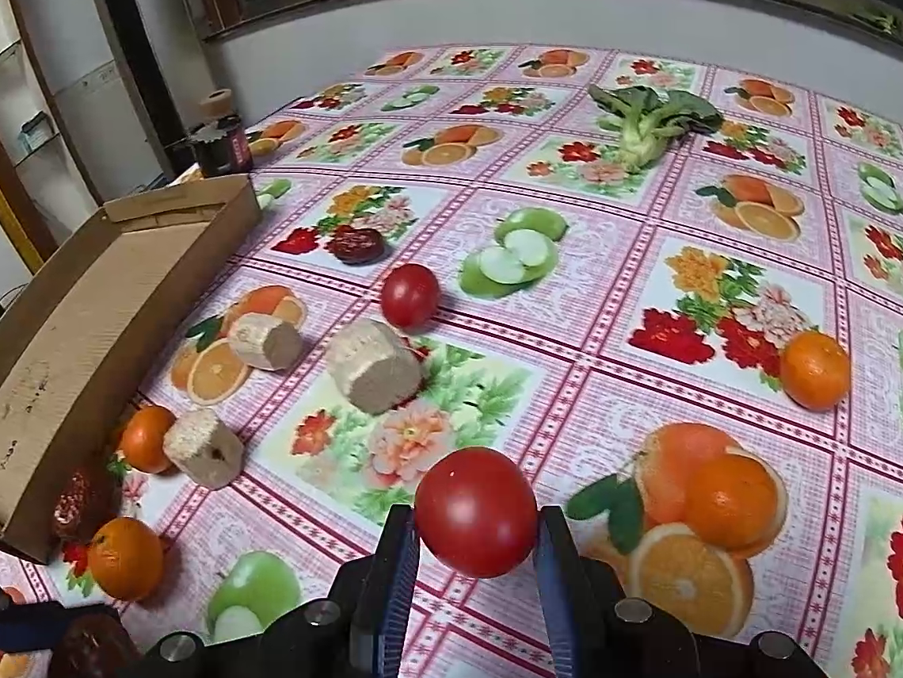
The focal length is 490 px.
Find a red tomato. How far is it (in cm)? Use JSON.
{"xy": [474, 501], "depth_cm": 10.7}
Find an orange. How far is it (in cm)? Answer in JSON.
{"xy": [813, 361], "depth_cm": 16.5}
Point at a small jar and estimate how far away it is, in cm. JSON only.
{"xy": [219, 143], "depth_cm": 37.6}
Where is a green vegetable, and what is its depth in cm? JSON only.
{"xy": [650, 118], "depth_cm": 32.0}
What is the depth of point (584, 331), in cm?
22.2
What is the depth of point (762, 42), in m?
0.788
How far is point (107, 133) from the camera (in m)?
1.467
